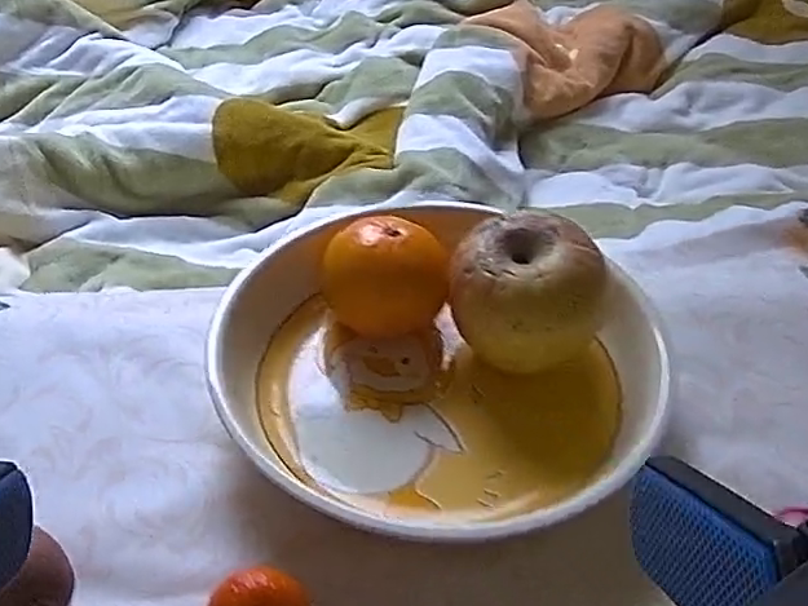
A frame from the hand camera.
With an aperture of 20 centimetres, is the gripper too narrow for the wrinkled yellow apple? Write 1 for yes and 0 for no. 0
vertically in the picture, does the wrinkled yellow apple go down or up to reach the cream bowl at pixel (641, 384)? down
